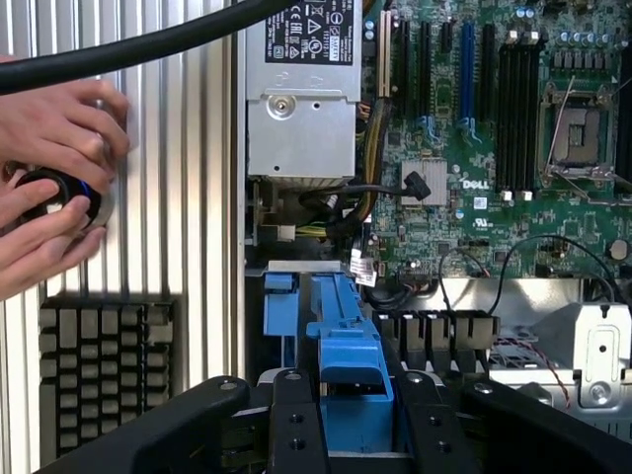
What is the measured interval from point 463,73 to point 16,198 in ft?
1.35

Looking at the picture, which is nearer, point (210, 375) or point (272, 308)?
point (272, 308)

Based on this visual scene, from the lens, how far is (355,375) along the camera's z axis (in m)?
0.11

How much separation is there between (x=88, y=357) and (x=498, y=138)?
0.45 m

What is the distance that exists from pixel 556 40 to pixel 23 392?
2.104 feet

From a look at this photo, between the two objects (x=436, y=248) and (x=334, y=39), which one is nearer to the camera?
(x=334, y=39)

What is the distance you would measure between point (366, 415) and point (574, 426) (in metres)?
0.05

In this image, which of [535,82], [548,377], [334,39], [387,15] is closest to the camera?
[334,39]

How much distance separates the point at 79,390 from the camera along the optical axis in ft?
1.20

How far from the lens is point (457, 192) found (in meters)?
0.38

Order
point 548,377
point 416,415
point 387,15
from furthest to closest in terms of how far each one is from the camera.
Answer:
point 387,15 → point 548,377 → point 416,415

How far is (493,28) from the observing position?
1.208 feet

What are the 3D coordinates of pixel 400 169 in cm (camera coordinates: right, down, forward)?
(8.1, -6.9, 37.3)

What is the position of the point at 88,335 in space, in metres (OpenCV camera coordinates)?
(-0.212, 0.088, 0.359)

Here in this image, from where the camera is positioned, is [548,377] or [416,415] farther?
[548,377]

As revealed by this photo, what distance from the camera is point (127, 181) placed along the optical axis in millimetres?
388

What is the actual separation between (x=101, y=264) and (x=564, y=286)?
482mm

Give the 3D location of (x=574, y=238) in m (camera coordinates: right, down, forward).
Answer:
(0.264, -0.003, 0.393)

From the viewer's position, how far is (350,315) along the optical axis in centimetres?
15.4

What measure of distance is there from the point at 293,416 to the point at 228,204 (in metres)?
0.32

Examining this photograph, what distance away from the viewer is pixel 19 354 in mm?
393

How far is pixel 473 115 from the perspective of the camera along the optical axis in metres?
0.37

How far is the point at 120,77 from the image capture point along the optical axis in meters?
0.38
